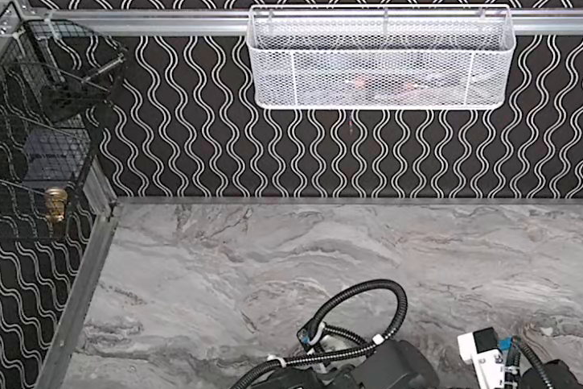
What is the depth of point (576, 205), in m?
1.23
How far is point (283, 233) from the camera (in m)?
1.18
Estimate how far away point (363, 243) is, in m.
1.15
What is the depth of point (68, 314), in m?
1.12
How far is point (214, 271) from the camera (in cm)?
111.6
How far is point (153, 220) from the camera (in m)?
1.20
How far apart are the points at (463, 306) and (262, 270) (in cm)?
37.3
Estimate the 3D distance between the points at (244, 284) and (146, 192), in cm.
33.8
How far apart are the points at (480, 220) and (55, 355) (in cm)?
82.8
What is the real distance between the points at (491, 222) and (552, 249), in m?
0.13
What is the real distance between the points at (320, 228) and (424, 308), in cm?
27.4
